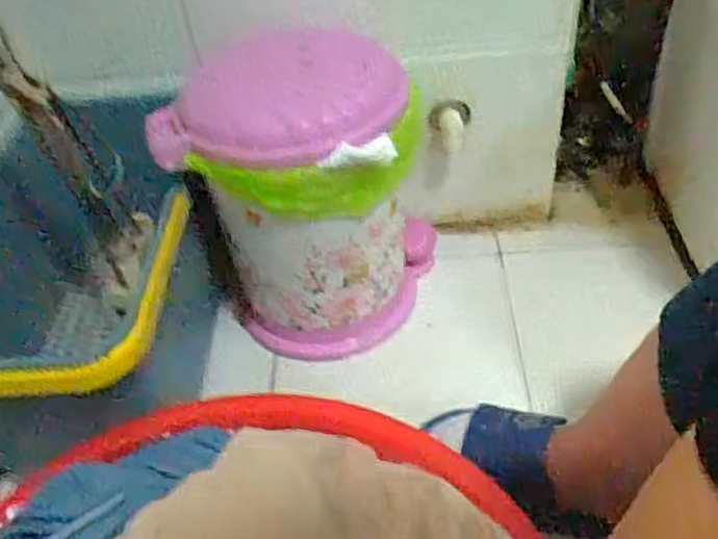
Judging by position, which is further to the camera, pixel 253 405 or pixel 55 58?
pixel 55 58

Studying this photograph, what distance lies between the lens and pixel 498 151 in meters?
1.048

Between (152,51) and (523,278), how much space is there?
571 mm

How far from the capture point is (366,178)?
2.206 feet

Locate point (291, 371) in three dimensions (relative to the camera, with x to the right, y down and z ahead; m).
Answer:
(-0.085, 0.129, 0.882)

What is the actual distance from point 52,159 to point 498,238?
0.587 m

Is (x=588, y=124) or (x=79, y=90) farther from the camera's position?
(x=588, y=124)

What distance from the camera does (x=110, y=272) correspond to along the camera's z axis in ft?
2.466

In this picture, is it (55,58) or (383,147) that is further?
(55,58)

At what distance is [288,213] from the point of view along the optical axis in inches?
28.04

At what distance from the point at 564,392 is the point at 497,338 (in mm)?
114

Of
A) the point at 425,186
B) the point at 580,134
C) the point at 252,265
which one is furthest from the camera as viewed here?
the point at 580,134

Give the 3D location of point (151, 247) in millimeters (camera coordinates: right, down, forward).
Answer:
(-223, -24, 750)

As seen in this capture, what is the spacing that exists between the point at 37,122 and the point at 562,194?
69.9 cm

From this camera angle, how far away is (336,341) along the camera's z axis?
2.843ft

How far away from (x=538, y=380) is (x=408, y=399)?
7.21 inches

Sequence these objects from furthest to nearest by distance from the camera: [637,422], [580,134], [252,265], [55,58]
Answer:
[580,134] → [55,58] → [252,265] → [637,422]

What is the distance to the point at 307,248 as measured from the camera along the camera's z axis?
748 millimetres

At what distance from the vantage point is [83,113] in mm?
675

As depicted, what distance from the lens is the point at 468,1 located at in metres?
0.770

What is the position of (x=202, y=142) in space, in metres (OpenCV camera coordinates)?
(-0.153, -0.125, 0.685)

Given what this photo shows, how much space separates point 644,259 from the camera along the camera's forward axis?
1018 millimetres

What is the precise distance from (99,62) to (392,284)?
450 millimetres
